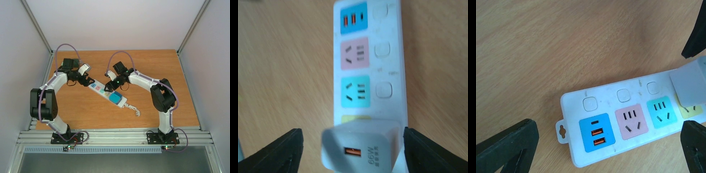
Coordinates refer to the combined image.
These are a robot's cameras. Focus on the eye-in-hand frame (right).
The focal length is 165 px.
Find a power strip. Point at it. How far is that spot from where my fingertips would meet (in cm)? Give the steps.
Where the fingertips would meet: pixel (609, 129), depth ≈ 9.5 cm
Power strip: pixel (637, 97), depth ≈ 20.1 cm
Forward = object depth − fingertip depth = 20.1 − 9.5 = 10.6 cm
Right of the fingertips ≈ 3.5 cm
Down from the fingertips ≈ -0.1 cm
Distance = √(forward² + right² + down²) = √(10.6² + 3.5² + (-0.1)²) = 11.2 cm
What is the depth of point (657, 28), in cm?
28.7
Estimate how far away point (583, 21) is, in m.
0.258
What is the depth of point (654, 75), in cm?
21.8
